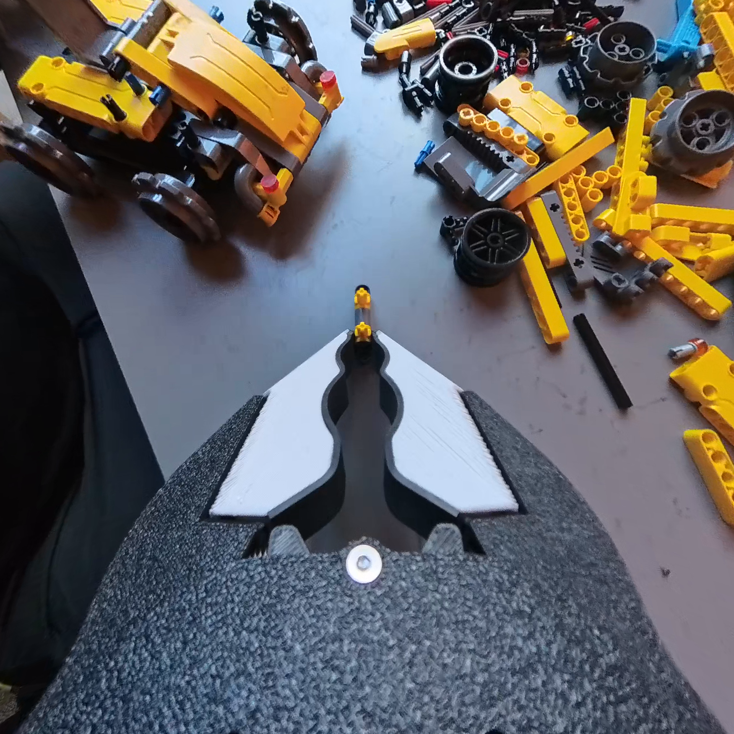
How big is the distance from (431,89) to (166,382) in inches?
8.76

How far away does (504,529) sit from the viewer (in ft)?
0.20

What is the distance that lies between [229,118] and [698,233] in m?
0.23

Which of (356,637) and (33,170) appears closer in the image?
(356,637)

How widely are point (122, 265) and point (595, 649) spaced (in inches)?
9.11

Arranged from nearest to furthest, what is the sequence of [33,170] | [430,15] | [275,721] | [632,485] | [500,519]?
[275,721], [500,519], [632,485], [33,170], [430,15]

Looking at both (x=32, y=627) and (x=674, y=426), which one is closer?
(x=674, y=426)

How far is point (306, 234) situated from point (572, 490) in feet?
0.53

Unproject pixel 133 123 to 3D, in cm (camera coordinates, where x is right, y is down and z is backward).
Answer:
(-10.6, -11.1, -14.0)

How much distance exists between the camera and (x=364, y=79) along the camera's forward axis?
19.0cm

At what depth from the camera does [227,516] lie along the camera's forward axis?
63mm

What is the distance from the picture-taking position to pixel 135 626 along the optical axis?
47mm

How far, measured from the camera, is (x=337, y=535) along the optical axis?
0.445ft

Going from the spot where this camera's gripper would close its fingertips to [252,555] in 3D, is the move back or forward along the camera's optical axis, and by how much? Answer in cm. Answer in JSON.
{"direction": "back", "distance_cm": 9.6}

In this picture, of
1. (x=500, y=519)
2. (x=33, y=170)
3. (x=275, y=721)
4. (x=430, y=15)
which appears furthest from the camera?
(x=430, y=15)

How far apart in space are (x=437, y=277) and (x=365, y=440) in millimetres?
90

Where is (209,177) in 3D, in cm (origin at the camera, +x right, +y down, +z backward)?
(-8.0, -9.6, -15.6)

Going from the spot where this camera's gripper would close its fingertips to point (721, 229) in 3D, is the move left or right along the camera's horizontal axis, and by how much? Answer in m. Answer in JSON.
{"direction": "right", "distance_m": 0.176}

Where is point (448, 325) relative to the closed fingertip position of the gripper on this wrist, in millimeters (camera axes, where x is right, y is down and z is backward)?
(41, -7, -1)

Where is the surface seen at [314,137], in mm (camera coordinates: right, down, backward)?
(-26, -115, -154)

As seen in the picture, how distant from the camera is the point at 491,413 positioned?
9.0 centimetres

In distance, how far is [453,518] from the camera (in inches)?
2.49

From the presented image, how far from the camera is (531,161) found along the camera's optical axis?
0.17m

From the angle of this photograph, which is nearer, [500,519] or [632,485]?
[500,519]

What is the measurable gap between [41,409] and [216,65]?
0.868ft

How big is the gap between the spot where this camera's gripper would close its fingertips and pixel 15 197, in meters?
0.40

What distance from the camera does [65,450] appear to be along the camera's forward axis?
9.51 inches
